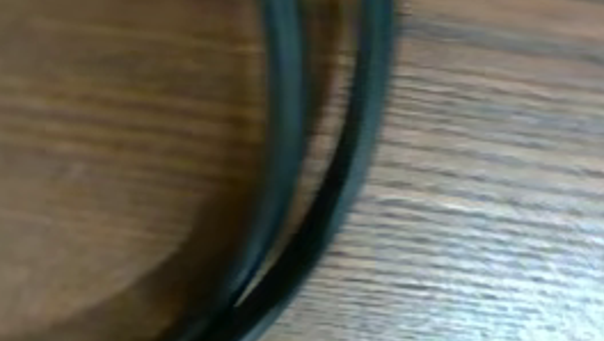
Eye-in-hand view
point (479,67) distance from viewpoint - 0.12 m.
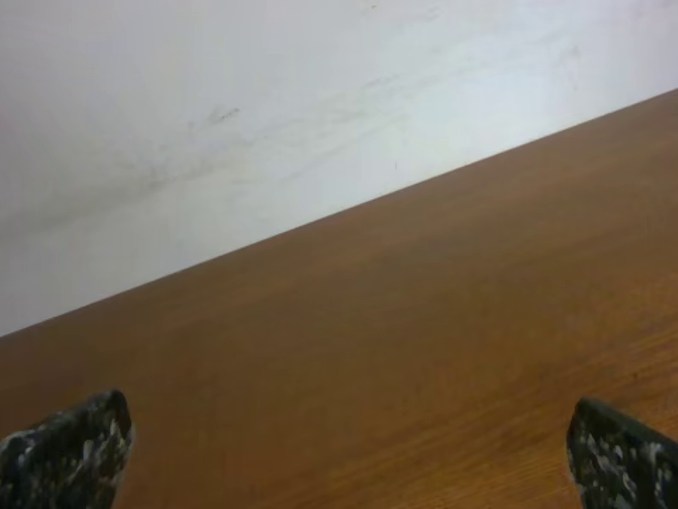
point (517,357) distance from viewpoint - 0.32 m.
